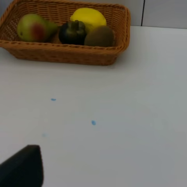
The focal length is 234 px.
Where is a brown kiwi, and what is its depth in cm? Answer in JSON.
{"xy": [99, 36], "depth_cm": 55.5}
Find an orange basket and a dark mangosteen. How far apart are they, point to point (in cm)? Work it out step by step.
Orange basket: at (62, 54), depth ≈ 54.5 cm
Dark mangosteen: at (73, 32), depth ≈ 55.7 cm
Offset across the image ≈ 6.0 cm
Depth offset = 55.7 − 54.5 = 1.2 cm
Straight-line distance = √(offset across the image² + depth offset²) = √(6.0² + 1.2²) = 6.1 cm
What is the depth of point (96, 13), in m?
0.608
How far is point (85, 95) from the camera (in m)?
0.521
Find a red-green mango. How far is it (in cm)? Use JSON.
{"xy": [33, 27], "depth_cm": 54.1}
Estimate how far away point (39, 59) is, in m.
0.578
